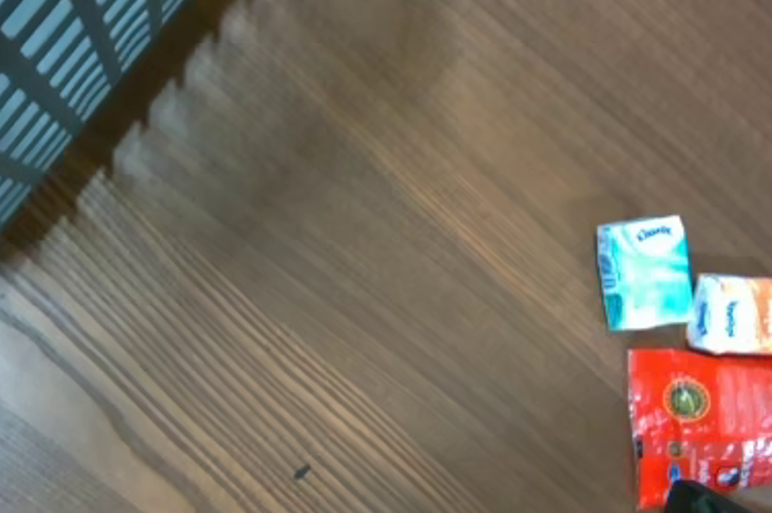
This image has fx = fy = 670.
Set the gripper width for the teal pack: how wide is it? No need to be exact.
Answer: 55 mm
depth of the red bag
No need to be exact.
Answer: 446 mm
